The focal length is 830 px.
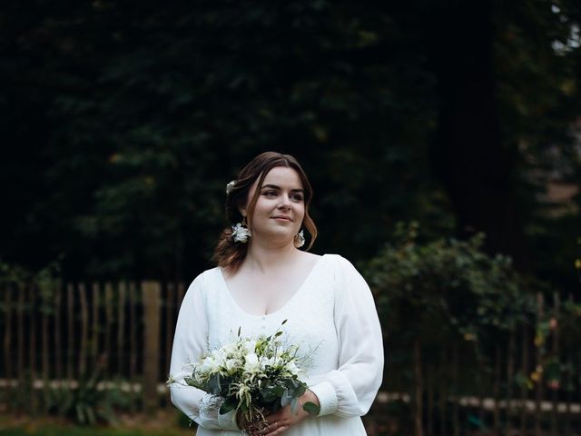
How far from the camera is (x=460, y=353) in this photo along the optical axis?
7465 millimetres

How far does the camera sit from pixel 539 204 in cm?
1311

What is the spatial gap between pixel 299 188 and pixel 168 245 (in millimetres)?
7221

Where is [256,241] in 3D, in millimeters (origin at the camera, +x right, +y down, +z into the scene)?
(-144, 98, 3502)

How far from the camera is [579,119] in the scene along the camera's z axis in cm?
1322

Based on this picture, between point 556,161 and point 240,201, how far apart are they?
10755mm

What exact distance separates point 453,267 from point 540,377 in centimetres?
121

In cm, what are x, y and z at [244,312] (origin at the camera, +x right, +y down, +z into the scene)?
(-18, 38, 333)

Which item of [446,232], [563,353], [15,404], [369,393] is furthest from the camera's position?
[446,232]

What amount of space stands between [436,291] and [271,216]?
418cm

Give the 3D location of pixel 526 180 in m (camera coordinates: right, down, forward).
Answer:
(3.74, -0.60, 13.06)

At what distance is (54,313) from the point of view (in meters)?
8.87

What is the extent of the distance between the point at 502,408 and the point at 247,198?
4863 mm

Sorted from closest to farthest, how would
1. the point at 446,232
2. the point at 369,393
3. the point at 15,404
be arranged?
the point at 369,393 → the point at 15,404 → the point at 446,232

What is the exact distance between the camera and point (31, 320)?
29.0 ft

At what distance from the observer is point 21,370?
8758 millimetres

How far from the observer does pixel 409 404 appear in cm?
754

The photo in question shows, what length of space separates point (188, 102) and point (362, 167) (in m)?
2.36

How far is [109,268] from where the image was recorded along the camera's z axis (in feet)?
35.2

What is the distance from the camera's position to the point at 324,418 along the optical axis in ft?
10.7

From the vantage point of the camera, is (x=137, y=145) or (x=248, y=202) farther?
(x=137, y=145)

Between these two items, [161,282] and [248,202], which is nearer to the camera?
[248,202]
